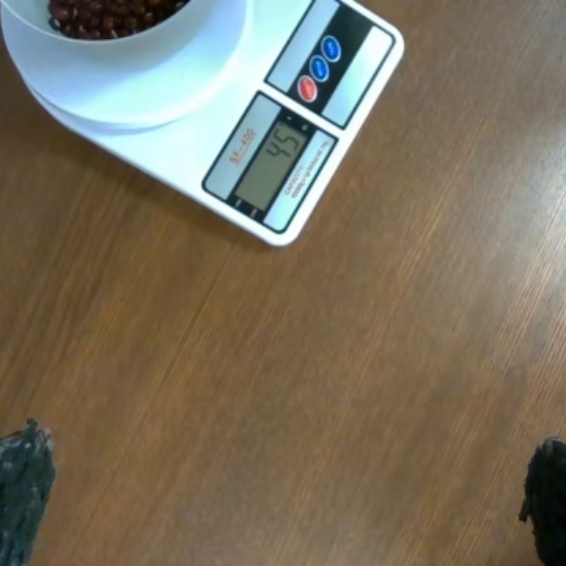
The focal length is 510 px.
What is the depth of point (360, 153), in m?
0.32
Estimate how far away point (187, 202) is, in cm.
31.5
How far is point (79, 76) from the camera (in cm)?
28.0
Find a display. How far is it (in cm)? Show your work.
Location: (285, 143)
Endpoints: (249, 203), (294, 129)
Size in the image = √((294 − 249)² + (203 − 129)²) = 87 px
Actual size ≈ 5.1 cm
Depth = focal length × actual size ÷ size in the image = 510 × 5.1 ÷ 87 = 29.9 cm
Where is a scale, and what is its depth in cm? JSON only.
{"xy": [228, 109], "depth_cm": 29.7}
